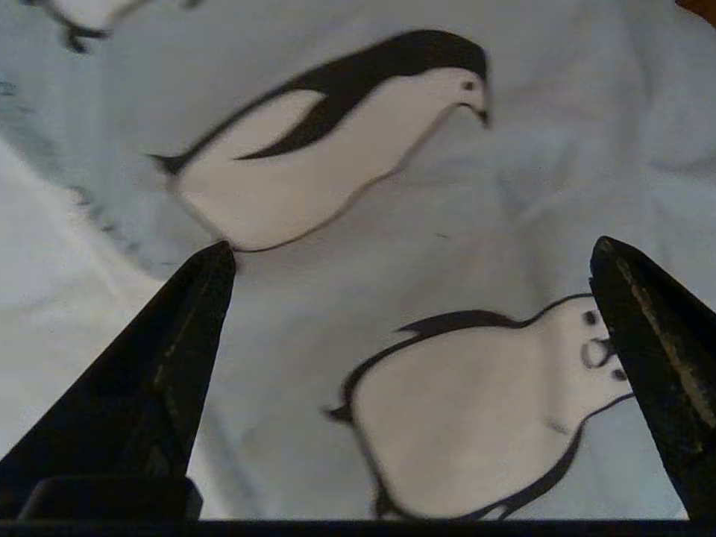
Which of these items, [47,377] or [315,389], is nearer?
[315,389]

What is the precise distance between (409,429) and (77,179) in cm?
18.2

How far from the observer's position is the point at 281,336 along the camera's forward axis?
18.5cm

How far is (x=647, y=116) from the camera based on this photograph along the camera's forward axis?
181 mm

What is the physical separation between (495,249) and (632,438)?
0.280 ft

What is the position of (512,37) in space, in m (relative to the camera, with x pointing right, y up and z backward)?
(0.058, 0.087, -0.180)

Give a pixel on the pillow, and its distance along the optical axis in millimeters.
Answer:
(421, 224), 172 millimeters

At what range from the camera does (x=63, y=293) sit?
379 millimetres

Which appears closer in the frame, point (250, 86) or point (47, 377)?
point (250, 86)

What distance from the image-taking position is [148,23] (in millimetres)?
203

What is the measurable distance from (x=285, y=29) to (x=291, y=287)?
104mm

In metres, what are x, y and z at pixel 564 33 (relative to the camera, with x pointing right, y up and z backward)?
(0.081, 0.091, -0.184)

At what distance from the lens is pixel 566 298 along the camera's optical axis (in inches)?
6.47

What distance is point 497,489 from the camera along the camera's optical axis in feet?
0.549

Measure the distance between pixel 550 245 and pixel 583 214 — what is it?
1.6cm

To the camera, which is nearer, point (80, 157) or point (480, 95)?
point (480, 95)

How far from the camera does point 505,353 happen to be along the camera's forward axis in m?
0.167

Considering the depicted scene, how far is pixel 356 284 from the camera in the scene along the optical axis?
0.177m
